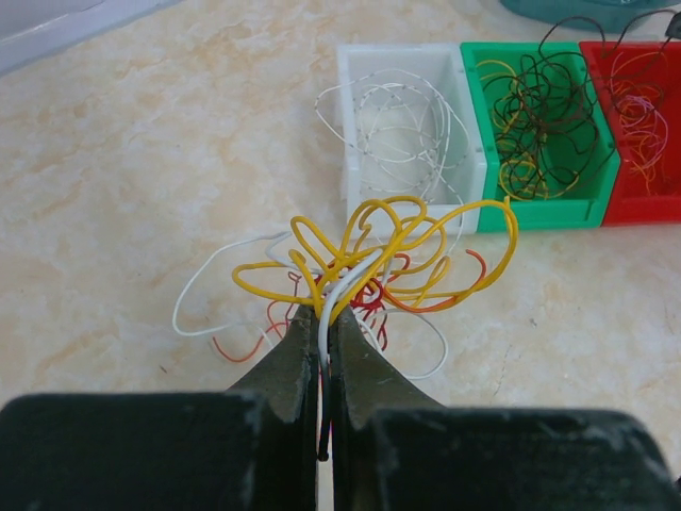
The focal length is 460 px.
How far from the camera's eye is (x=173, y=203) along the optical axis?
44.8 cm

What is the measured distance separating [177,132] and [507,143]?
0.341m

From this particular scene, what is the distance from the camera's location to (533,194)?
45.6cm

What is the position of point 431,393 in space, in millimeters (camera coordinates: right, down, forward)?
(78, 119, 398)

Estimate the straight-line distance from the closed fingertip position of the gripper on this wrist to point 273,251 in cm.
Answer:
29.6

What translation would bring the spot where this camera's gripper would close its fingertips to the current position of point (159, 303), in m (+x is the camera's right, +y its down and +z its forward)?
(-0.159, 0.024, 0.260)

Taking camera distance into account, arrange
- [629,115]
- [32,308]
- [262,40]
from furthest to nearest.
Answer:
1. [262,40]
2. [629,115]
3. [32,308]

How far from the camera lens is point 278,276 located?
0.428 meters

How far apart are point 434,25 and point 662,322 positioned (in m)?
0.413

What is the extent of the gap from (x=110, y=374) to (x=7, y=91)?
0.342m

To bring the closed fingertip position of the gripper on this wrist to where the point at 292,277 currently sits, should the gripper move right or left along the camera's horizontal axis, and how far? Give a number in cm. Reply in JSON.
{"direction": "left", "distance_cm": 4.1}

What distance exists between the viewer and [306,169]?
1.552 ft

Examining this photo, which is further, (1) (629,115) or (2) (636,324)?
(1) (629,115)

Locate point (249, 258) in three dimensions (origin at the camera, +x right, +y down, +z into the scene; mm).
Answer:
(-86, 2, 432)

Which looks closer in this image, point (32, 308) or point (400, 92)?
point (32, 308)

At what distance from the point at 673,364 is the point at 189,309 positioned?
44.1cm

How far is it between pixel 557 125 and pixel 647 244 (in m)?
0.151

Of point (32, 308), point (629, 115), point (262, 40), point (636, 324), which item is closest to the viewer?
point (32, 308)

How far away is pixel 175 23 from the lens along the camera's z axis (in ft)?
1.764

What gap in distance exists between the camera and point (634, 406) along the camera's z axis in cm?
40.6

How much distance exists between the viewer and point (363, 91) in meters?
0.466

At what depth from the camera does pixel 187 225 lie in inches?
17.34

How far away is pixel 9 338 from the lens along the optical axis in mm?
388

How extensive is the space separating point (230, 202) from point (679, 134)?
0.456 metres

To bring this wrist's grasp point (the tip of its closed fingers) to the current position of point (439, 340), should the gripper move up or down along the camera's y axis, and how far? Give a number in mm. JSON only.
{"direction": "down", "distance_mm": 57}

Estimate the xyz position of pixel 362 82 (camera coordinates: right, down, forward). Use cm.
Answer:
(2.1, -17.2, 45.6)

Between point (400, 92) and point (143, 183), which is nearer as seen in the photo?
point (143, 183)
